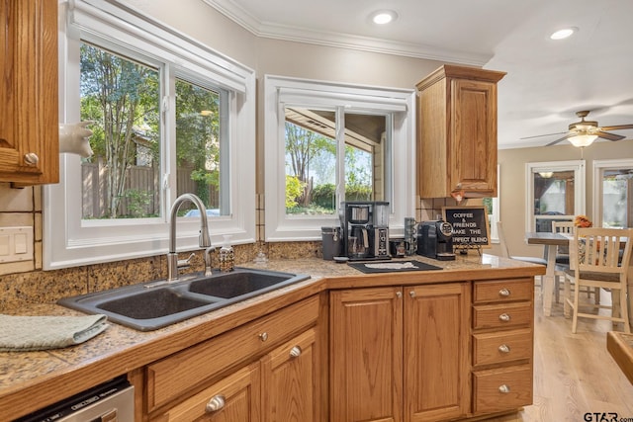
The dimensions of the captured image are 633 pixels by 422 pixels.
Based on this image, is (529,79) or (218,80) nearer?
(218,80)

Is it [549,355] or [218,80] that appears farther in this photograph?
[549,355]

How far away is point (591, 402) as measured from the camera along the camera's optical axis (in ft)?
7.16

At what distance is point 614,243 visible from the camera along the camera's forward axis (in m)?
3.32

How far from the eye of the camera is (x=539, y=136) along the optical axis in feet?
16.1

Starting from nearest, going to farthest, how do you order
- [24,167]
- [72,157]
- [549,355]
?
[24,167] → [72,157] → [549,355]

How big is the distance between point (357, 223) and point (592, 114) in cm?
405

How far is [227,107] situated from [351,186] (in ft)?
3.42

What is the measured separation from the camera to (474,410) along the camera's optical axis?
6.34ft

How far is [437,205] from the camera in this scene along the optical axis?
268cm

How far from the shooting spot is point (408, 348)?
6.06 feet

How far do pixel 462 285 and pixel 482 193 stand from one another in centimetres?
87

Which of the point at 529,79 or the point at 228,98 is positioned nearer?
the point at 228,98

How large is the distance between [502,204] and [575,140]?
7.85 ft

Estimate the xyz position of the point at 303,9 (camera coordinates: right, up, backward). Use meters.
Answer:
(-0.08, 1.22, -2.10)

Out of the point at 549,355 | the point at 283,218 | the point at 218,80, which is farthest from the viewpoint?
the point at 549,355

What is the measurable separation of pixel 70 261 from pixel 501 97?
13.4 feet

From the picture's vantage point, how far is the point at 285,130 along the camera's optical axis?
2400 mm

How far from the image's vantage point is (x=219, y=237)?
1.99 m

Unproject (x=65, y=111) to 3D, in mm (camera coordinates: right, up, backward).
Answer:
(-973, 387, -1349)

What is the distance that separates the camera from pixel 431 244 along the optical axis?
7.66 feet

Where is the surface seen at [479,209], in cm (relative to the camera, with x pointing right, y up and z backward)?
(118, 1, -253)

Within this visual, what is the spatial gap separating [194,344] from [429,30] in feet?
7.85
